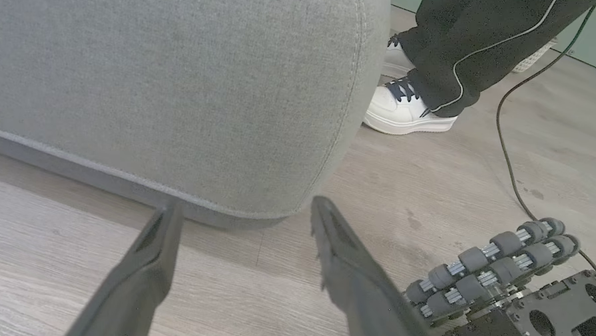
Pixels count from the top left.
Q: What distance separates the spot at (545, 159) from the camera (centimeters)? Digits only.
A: 91.4
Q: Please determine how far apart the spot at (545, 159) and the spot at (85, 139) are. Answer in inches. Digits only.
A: 41.3
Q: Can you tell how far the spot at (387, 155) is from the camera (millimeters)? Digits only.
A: 696
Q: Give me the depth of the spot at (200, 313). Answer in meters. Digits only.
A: 0.357
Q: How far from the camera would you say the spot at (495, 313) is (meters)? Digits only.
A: 0.300
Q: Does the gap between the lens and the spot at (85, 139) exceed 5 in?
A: Yes
